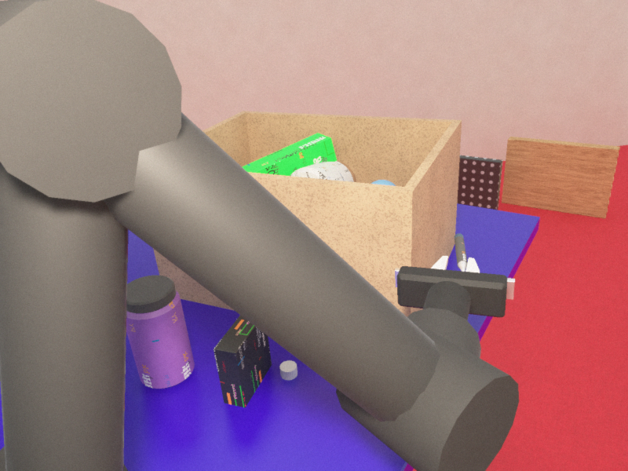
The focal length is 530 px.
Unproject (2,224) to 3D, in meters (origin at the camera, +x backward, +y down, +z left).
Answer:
(-0.280, -0.006, 0.165)

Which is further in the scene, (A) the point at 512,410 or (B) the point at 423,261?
(B) the point at 423,261

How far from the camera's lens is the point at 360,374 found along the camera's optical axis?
352 mm

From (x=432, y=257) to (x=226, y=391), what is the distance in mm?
336

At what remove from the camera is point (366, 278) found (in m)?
0.67

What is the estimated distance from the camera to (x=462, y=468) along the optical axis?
1.238 ft

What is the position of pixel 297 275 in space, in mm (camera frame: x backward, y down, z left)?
(-320, 24, 10)

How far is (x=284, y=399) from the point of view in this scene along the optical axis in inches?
24.52

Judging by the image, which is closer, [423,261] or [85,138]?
[85,138]

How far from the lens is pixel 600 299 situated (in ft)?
7.67

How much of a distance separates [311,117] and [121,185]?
2.217 feet

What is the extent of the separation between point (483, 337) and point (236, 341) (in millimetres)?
1779

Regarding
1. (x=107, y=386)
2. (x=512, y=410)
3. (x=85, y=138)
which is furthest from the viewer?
(x=512, y=410)

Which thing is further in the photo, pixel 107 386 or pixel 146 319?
pixel 146 319

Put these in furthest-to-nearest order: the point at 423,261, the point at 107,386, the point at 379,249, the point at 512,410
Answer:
the point at 423,261
the point at 379,249
the point at 512,410
the point at 107,386

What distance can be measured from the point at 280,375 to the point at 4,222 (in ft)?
1.44

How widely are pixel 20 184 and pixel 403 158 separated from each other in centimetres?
69.0

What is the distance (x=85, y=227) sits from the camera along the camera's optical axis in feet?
0.94

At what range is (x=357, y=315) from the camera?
0.34 meters

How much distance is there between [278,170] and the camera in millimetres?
804

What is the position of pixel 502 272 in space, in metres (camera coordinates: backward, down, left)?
(-0.834, 0.059, -0.297)

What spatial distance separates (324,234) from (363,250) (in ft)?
0.17

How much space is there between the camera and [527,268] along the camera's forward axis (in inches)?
102.69
